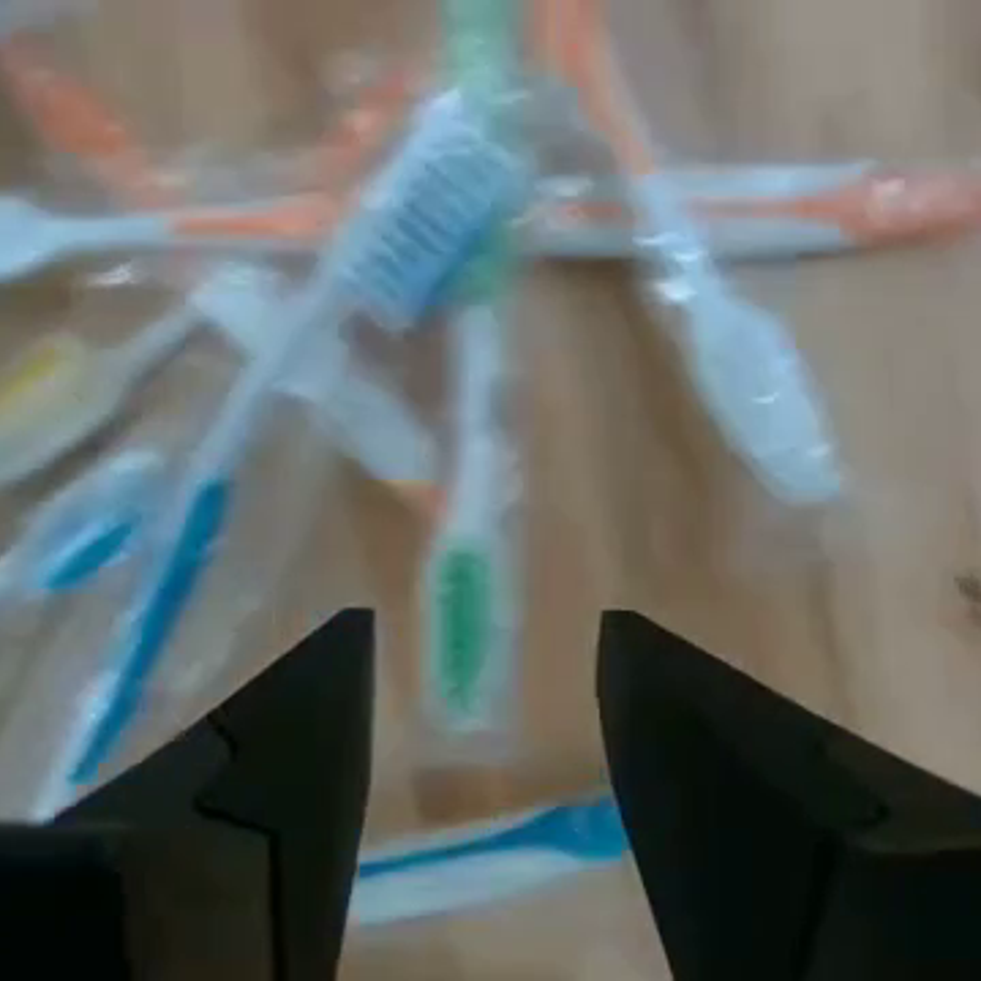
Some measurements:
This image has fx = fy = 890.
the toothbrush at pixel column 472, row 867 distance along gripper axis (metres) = 0.025
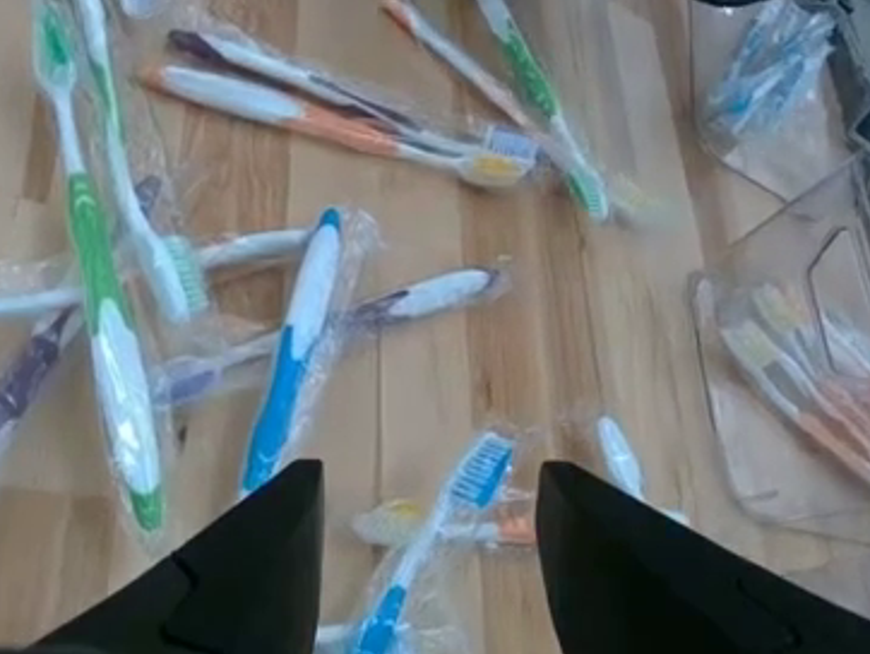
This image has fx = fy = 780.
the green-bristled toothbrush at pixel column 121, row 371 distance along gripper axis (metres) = 0.121
